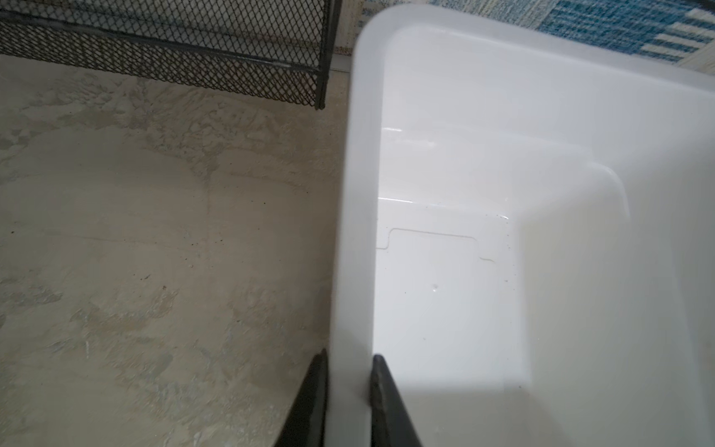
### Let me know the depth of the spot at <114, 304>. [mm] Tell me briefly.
Estimated at 220 mm.

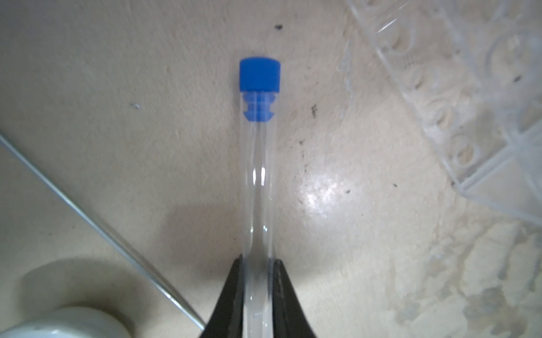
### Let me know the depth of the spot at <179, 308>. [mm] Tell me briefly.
Estimated at 102 mm.

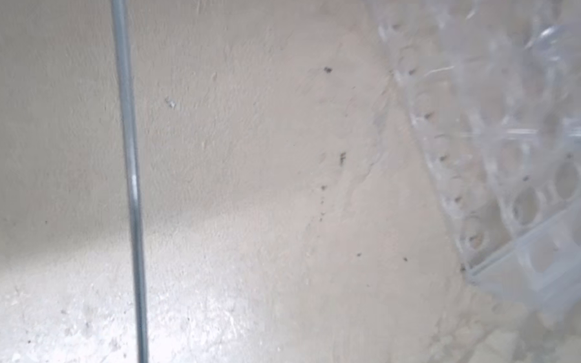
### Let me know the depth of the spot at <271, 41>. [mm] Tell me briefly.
Estimated at 179 mm.

